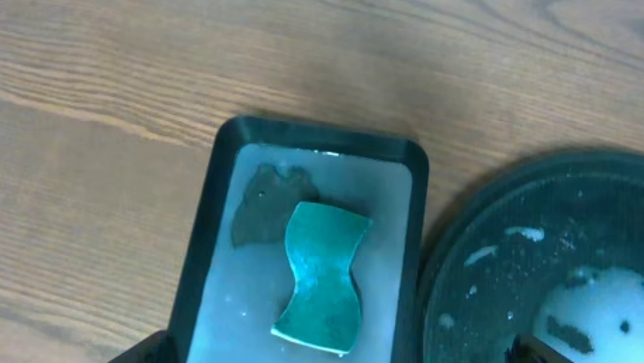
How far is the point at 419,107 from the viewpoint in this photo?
45.0 cm

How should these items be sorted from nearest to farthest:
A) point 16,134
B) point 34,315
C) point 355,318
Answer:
1. point 355,318
2. point 34,315
3. point 16,134

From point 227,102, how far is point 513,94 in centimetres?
28.6

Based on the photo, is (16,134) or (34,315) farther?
(16,134)

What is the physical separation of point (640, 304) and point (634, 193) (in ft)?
0.331

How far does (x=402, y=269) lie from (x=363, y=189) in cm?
8.1

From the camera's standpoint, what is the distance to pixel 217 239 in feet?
1.352

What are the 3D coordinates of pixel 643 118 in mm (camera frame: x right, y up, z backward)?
(317, 62, -434)

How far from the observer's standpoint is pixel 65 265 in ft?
1.366

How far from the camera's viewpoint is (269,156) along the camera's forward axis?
43.6 centimetres

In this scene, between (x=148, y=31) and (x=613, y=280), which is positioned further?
(x=148, y=31)

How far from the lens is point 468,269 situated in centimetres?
39.3

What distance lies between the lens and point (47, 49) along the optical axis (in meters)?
0.491

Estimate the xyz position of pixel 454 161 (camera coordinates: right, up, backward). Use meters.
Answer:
(0.127, 0.019, -0.430)

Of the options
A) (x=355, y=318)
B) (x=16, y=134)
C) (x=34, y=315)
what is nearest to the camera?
(x=355, y=318)

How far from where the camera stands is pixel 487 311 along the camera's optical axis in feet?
1.251

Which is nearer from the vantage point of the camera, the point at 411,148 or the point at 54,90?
the point at 411,148

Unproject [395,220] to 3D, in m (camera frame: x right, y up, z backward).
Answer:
(0.067, -0.035, -0.411)

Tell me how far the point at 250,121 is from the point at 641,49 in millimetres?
407

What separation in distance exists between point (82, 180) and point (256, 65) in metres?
0.202

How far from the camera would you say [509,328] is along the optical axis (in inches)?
14.82

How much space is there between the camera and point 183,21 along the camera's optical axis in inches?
19.46

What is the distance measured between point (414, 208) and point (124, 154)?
0.920ft
